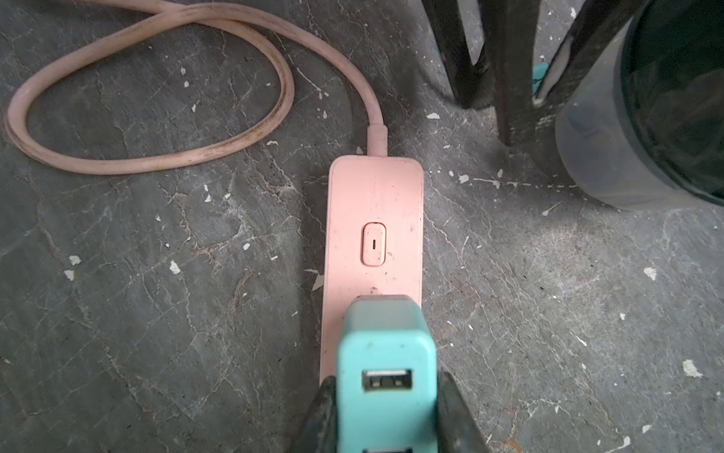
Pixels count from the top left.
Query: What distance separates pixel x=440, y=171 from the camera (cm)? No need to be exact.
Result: 17 cm or so.
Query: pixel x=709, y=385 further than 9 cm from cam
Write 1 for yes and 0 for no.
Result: 1
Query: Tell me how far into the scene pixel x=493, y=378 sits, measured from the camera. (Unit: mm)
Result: Its depth is about 162 mm.
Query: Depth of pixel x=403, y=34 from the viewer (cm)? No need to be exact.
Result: Depth: 17 cm.
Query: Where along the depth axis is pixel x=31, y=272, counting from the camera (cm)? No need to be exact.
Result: Roughly 18 cm.
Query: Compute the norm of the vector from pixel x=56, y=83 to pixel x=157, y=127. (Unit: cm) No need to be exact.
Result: About 6 cm, straight-line.
